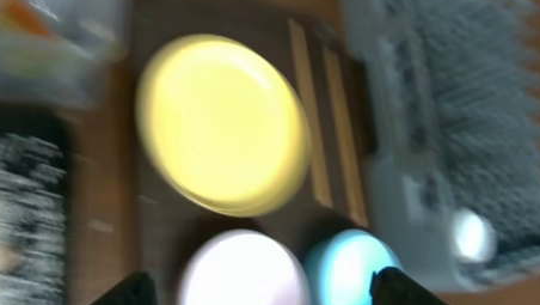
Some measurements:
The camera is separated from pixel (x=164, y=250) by 349 millimeters.
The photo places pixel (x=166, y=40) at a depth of 400 millimeters.
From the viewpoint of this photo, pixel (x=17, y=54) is 294 millimeters away.
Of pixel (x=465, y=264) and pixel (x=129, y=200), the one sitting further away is pixel (x=465, y=264).
